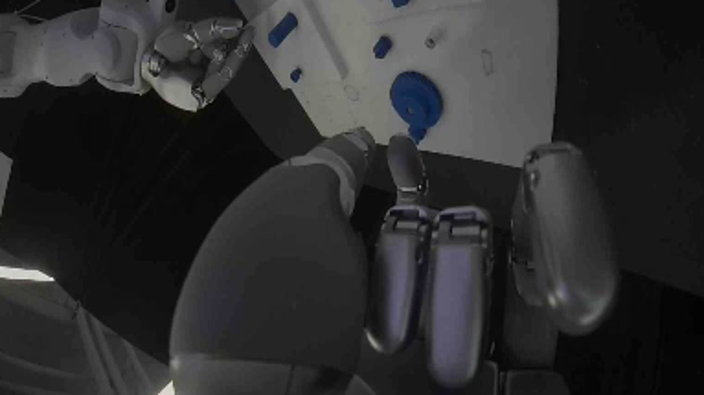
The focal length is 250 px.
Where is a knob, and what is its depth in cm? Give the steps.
Pixel: (412, 94)
Edge pixels: (397, 115), (440, 90)
Size in the image = sqrt((440 - 397)**2 + (115 - 90)**2) = 50 px
Actual size ~ 5.4 cm
Depth = focal length * actual size / size in the image = 250 * 5.4 / 50 = 27.0 cm
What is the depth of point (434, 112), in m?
0.260
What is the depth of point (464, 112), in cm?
25.2
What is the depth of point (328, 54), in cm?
27.8
